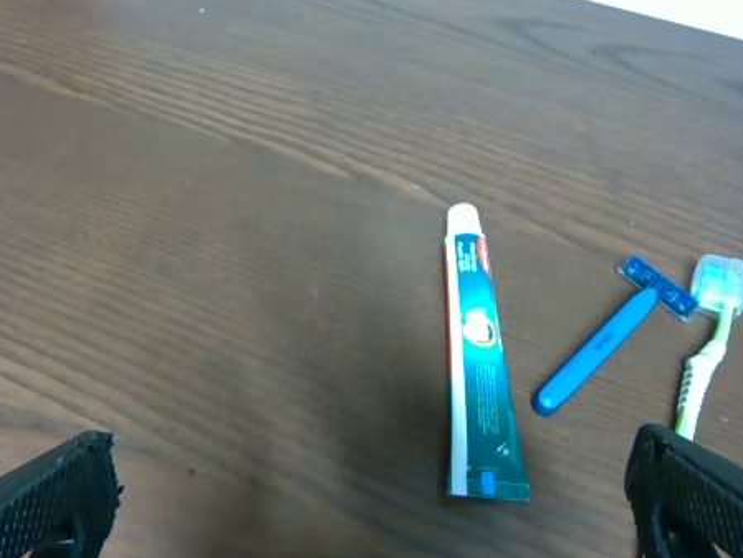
For the arm to point straight at the toothpaste tube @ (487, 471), its up/down shift in the gripper's own frame is 0.09 metres down.
Straight-line range from the fingertips to the toothbrush @ (719, 280): 0.27 metres.
For the fingertips to be even with the blue razor, the arm must advance 0.17 metres.
In the left-right direction, the blue razor is displaced from the claw by 0.16 metres to the right.
To be in line with the toothpaste tube, the fingertips should slide 0.05 metres to the right.
The forward offset of the toothpaste tube from the gripper's fingertips along the tool axis is 0.08 metres.
